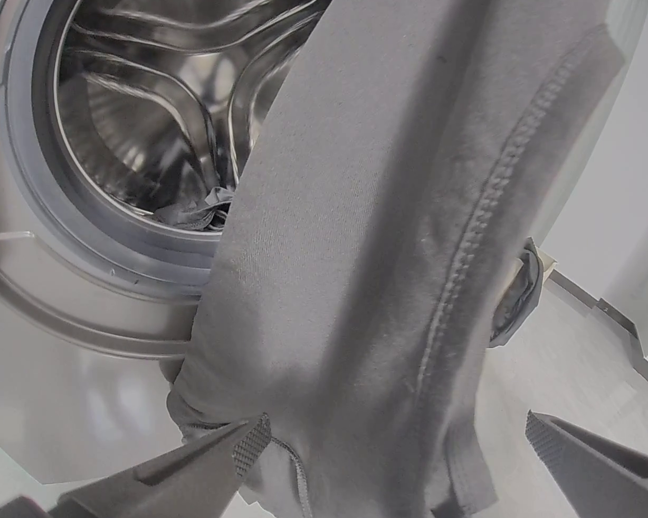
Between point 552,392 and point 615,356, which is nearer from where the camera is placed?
point 552,392

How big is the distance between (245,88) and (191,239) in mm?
275

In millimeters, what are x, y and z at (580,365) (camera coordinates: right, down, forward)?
(1063, 452, 774)

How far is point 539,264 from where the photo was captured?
448 mm

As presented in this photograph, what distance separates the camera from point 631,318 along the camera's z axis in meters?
1.299

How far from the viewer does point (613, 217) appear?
135.1 cm

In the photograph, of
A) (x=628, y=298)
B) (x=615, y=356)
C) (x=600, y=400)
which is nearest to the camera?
(x=600, y=400)

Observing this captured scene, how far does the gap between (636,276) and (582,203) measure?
0.771 metres

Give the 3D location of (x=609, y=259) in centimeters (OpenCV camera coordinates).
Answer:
(220.9, -4.2, 140.1)

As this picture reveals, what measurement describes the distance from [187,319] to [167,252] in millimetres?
60

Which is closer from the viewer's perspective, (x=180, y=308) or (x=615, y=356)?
(x=180, y=308)

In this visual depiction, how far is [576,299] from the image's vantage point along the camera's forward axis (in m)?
1.560

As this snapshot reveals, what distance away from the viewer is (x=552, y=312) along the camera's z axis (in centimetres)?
116.9

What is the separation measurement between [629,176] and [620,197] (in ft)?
0.616

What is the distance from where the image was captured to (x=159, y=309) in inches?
8.60

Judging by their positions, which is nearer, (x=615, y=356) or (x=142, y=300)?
(x=142, y=300)

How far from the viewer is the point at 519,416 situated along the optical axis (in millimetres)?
515

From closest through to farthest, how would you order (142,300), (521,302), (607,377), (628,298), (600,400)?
(142,300)
(521,302)
(600,400)
(607,377)
(628,298)

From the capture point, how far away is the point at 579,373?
0.726m

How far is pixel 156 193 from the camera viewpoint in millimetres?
468

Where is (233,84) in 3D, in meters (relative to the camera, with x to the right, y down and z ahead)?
(-0.149, -0.266, 0.387)

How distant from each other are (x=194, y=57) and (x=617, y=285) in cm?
276.1

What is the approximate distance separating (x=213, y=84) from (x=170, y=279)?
32.8cm
